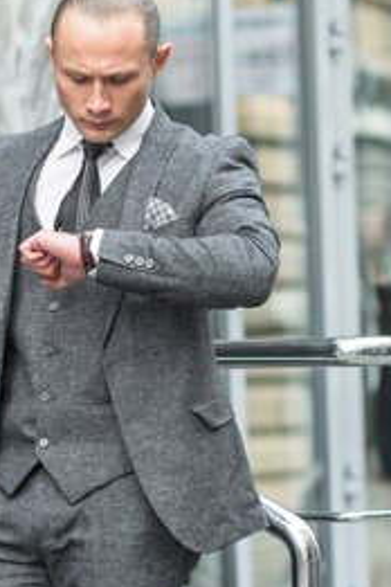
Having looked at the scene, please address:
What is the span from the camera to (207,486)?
22.0 feet

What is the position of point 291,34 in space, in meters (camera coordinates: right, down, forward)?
(0.31, -0.83, 13.37)

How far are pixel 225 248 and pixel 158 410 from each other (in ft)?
1.02

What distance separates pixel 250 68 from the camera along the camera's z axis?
13.1m

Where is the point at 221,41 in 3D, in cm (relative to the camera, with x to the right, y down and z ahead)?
(8, -78, 1290)

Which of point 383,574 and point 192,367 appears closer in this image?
point 192,367

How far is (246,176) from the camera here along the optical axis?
679 centimetres

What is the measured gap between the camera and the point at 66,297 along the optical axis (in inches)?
263

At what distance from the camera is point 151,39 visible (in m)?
6.59

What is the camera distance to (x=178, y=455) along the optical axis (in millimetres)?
6649

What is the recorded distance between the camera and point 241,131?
42.9 feet

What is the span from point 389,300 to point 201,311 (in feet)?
23.7

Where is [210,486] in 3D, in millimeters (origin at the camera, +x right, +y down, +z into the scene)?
(24, 314, 6711)

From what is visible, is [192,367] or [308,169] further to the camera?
[308,169]

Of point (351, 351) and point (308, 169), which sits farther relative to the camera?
point (308, 169)

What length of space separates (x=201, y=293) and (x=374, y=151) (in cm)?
739

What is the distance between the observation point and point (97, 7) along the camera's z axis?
6504 millimetres

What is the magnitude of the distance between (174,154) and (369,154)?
23.1ft

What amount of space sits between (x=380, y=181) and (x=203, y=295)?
7.42 meters

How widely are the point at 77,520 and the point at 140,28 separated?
0.80 meters

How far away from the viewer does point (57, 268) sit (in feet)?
20.8
